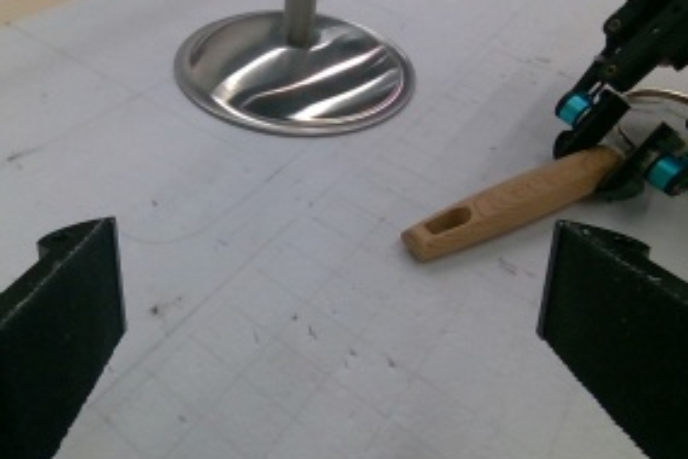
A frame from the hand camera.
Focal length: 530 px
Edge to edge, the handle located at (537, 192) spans 20mm.
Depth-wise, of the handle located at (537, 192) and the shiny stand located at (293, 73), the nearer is the handle.
